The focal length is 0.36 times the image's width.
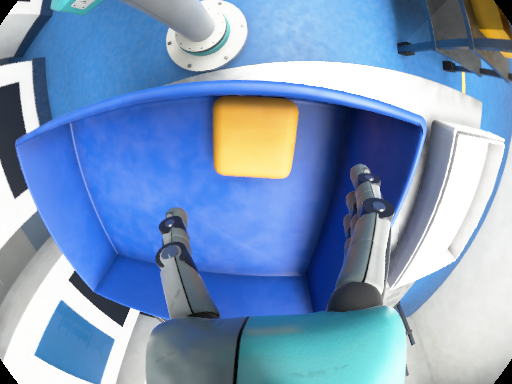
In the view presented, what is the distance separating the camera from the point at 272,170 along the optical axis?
0.713 ft

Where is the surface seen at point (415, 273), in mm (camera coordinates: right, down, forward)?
(458, 234, 351)

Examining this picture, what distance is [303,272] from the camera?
1.216 ft

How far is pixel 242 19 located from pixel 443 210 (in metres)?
1.19

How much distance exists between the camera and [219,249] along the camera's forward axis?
0.34 meters

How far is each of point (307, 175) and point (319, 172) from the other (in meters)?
0.02

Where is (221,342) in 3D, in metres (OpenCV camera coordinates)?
(-0.007, 0.029, 0.027)

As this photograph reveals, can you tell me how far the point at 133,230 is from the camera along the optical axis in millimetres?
327

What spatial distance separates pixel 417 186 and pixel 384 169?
23.3 cm

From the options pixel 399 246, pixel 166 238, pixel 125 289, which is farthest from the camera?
pixel 399 246

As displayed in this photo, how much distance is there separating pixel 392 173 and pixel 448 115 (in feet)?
0.93

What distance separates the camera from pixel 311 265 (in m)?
0.35

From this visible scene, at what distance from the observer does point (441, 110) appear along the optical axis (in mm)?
188

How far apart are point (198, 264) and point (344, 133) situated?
0.37 m

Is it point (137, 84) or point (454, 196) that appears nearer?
point (454, 196)

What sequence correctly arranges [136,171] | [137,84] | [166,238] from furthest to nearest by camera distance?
1. [137,84]
2. [136,171]
3. [166,238]

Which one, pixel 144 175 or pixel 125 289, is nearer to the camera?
pixel 144 175

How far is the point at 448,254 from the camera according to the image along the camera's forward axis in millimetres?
346

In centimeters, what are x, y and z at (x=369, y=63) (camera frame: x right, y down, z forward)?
(70.8, -80.1, 79.6)

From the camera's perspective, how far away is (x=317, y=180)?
260 millimetres

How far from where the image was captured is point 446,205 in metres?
0.28

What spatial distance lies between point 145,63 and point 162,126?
110.6cm
